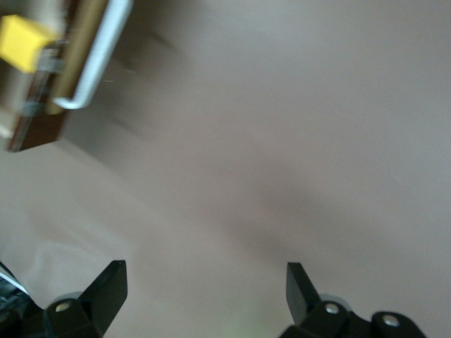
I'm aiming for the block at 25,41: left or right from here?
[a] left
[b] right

a

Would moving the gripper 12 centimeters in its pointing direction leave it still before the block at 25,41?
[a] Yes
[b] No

a

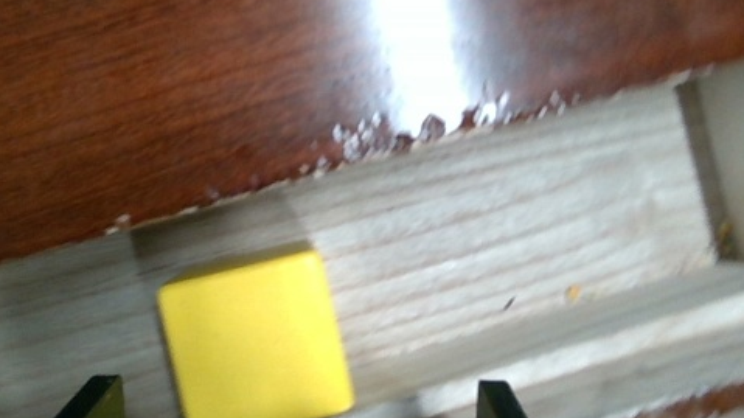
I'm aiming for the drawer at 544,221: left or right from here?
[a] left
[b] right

b

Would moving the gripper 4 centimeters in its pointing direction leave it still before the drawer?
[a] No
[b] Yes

b

